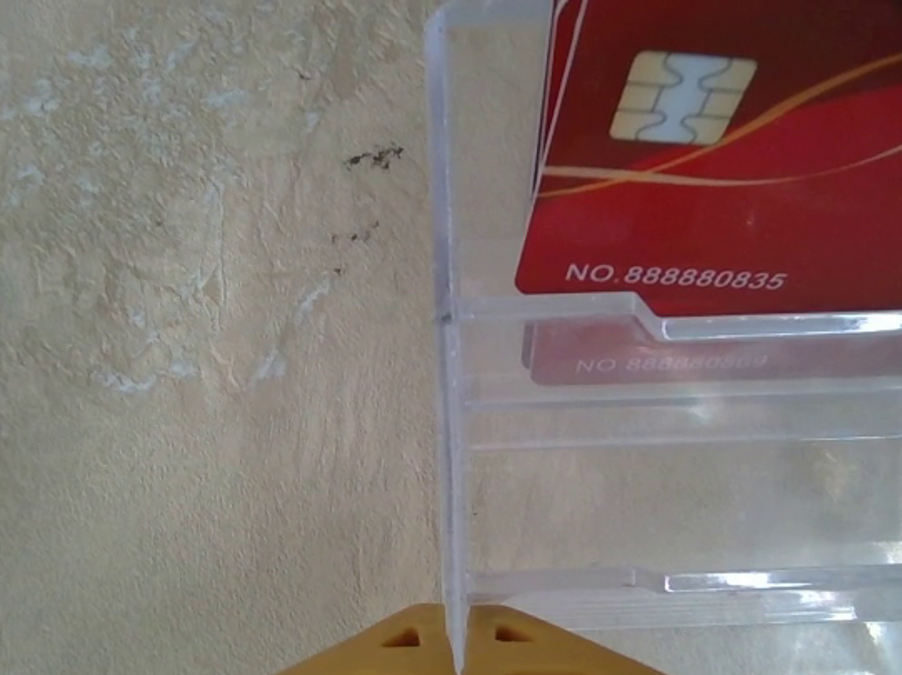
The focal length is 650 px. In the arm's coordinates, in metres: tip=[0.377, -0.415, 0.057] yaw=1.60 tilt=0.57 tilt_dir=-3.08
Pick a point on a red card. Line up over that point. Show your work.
Red card: pixel (761, 150)
Where the gripper would land: (462, 589)
Gap right in the picture ~ 0.029 m
Gap up in the picture ~ 0.054 m
Picture right, in the arm's axes = (cos(yaw), sin(yaw)) = (cos(1.60), sin(1.60)) = (-0.029, 1.000)
Picture up, in the arm's axes = (-sin(yaw), cos(yaw)) = (-1.000, -0.029)
Move = gap right * picture right + gap up * picture up = 0.029 * (-0.029, 1.000) + 0.054 * (-1.000, -0.029) = (-0.055, 0.027) m
New position = tip + move = (0.377, -0.415) + (-0.055, 0.027) = (0.322, -0.388) m
Length of the move = sqrt((-0.055)**2 + 0.027**2) = 0.061 m
Lined up to begin with (within 0.02 m)? 0.061 >= 0.02, so no
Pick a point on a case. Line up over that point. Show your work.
Case: pixel (711, 502)
Where the gripper would land: (462, 589)
Gap right in the picture ~ 0.050 m
Gap up in the picture ~ 0.018 m
Picture right, in the arm's axes = (cos(yaw), sin(yaw)) = (cos(1.60), sin(1.60)) = (-0.029, 1.000)
Picture up, in the arm's axes = (-sin(yaw), cos(yaw)) = (-1.000, -0.029)
Move = gap right * picture right + gap up * picture up = 0.050 * (-0.029, 1.000) + 0.018 * (-1.000, -0.029) = (-0.019, 0.049) m
New position = tip + move = (0.377, -0.415) + (-0.019, 0.049) = (0.358, -0.366) m
Length of the move = sqrt((-0.019)**2 + 0.049**2) = 0.053 m
Lined up to begin with (within 0.02 m)? 0.053 >= 0.02, so no
